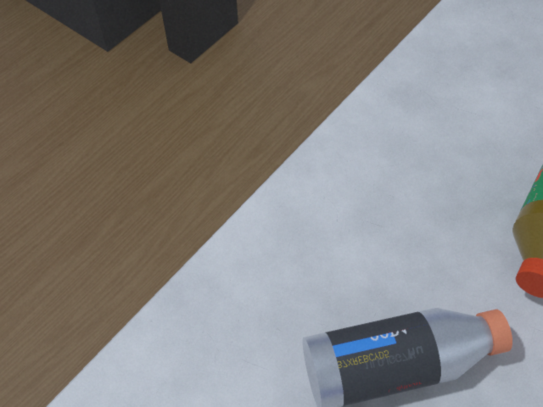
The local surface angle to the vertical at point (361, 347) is 85°.
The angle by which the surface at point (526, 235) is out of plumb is 20°.
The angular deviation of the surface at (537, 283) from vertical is 0°.
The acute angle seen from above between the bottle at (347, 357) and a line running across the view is 13°.
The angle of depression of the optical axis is 57°.
